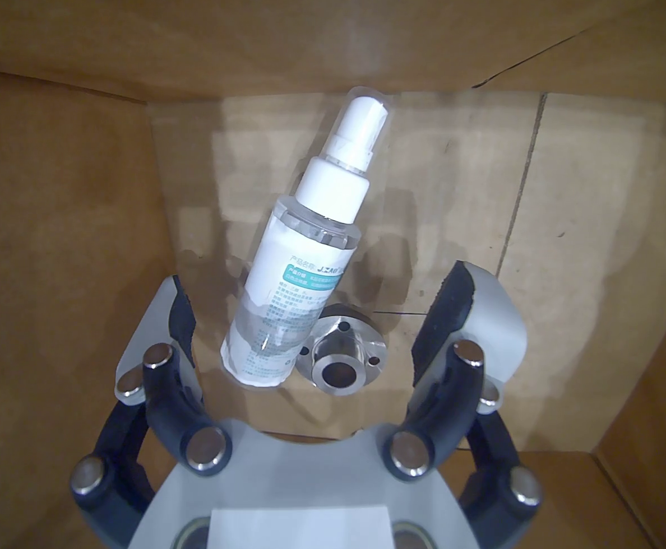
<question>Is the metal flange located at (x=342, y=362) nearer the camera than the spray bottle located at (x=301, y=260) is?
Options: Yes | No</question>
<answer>No</answer>
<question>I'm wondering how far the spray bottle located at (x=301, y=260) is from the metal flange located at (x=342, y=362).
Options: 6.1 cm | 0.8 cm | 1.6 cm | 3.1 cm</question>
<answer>6.1 cm</answer>
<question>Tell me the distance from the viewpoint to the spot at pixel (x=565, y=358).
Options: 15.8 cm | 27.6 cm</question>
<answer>15.8 cm</answer>
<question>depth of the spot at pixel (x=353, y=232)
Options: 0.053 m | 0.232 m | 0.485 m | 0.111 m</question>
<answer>0.111 m</answer>
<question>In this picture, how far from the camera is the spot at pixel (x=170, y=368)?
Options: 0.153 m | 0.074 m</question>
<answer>0.074 m</answer>
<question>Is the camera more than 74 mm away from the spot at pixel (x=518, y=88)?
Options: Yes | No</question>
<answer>Yes</answer>
